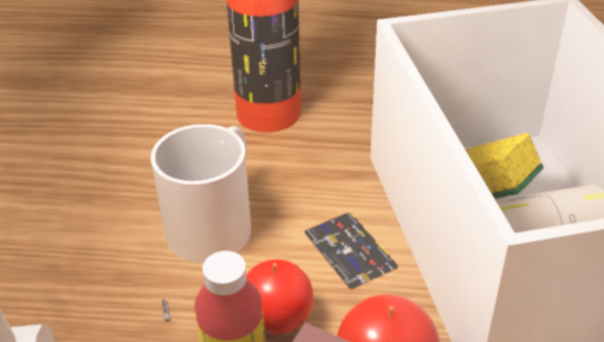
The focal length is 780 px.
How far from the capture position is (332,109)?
910mm

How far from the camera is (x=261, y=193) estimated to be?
31.57 inches

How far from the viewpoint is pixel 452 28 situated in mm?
745

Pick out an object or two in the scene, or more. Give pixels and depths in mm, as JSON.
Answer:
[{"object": "bottle", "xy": [263, 9], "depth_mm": 776}, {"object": "mug", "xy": [208, 203], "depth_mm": 682}]

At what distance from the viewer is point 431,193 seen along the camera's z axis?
650 millimetres

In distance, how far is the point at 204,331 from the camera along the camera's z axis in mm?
573

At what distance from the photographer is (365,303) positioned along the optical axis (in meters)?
0.605

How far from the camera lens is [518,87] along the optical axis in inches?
31.89

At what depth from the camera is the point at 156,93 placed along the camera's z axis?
3.092 ft
